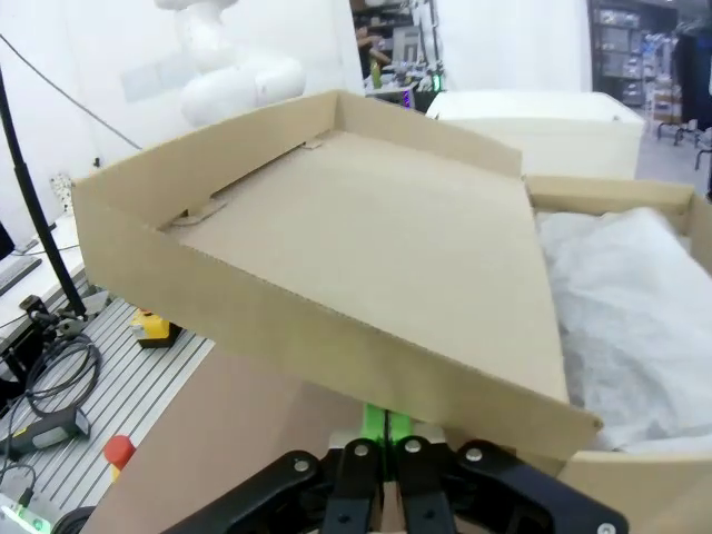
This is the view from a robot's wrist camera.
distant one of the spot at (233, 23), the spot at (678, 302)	spot at (233, 23)
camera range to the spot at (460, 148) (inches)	16
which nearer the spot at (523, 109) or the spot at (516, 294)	spot at (516, 294)
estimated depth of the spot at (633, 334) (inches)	9
